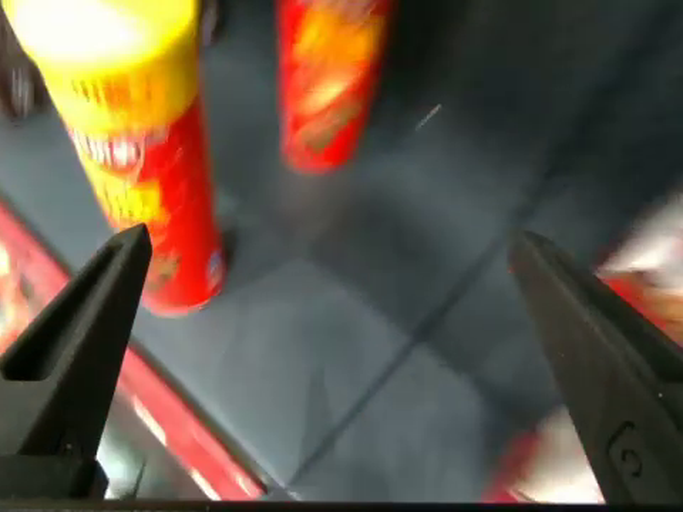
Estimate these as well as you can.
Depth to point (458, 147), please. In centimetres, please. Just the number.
42.4

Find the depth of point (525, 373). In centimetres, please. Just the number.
35.0

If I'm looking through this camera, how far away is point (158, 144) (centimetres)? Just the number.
19.7

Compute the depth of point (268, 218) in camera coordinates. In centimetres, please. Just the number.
39.0

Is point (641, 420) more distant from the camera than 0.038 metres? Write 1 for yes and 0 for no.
1

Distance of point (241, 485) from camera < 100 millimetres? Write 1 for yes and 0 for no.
0

